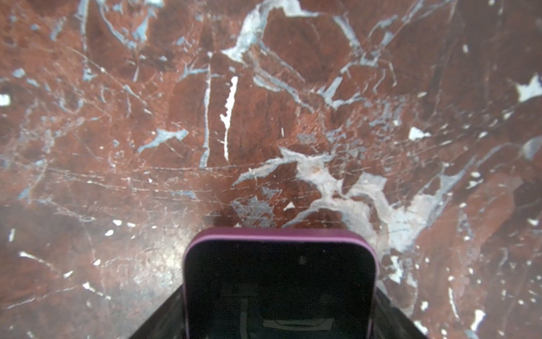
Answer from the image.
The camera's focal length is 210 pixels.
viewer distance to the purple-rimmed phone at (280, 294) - 7.9 centimetres.
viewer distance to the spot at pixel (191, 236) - 9.4 centimetres.
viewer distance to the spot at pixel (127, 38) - 8.5 centimetres.
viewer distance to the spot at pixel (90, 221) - 9.4 centimetres.
